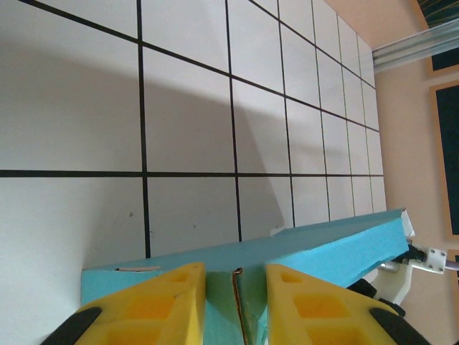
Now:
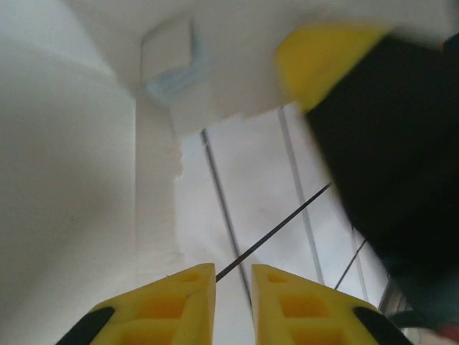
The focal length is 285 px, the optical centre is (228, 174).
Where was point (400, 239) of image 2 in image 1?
out of view
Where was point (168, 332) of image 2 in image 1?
on the gripper
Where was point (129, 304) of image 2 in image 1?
on the gripper
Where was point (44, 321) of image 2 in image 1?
out of view
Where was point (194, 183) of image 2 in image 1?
hidden
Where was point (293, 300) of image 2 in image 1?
on the gripper
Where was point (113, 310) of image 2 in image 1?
on the gripper
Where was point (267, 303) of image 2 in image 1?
on the gripper
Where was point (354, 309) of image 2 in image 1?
on the gripper
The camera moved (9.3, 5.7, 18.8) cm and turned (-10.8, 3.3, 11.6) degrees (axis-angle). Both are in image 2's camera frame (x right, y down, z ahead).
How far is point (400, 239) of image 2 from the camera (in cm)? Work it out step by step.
Same point in image 1: out of view, so can't triangulate
Depth by eye ≈ 8.0 cm
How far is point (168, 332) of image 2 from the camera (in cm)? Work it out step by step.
Same point in image 1: it moves with the camera, so can't triangulate
Depth by eye ≈ 5.8 cm
